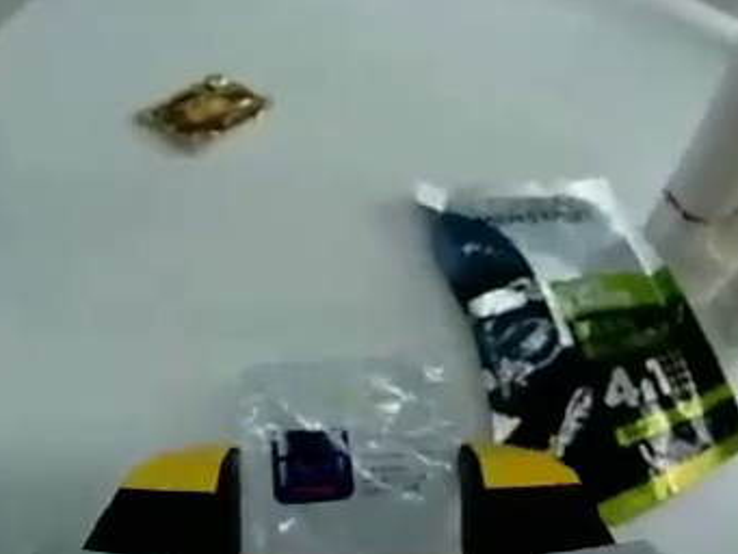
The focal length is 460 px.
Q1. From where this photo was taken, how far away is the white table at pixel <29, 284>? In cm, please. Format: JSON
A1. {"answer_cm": 15.8}

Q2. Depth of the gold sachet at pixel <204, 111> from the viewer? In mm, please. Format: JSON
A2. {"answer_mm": 240}

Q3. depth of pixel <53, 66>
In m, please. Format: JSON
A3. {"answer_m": 0.283}

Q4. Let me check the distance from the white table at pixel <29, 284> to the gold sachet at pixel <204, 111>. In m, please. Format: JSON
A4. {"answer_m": 0.140}

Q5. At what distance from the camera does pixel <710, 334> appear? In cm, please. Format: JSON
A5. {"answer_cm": 17.5}

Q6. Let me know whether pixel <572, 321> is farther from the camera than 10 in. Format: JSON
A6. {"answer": false}

